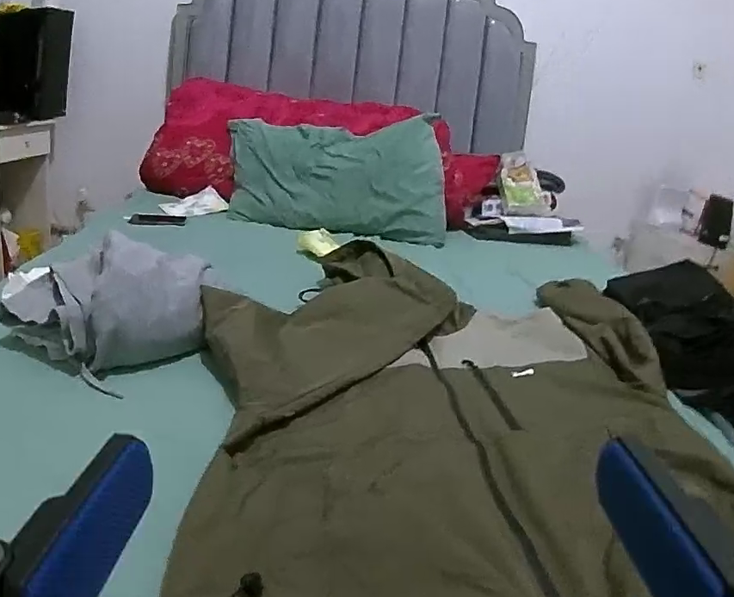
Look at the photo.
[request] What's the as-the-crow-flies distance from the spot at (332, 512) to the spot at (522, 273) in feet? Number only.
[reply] 3.2
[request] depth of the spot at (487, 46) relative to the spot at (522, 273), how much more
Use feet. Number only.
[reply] 2.5
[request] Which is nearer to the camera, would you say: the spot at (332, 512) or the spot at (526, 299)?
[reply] spot at (332, 512)
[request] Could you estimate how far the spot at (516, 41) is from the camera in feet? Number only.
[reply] 6.8
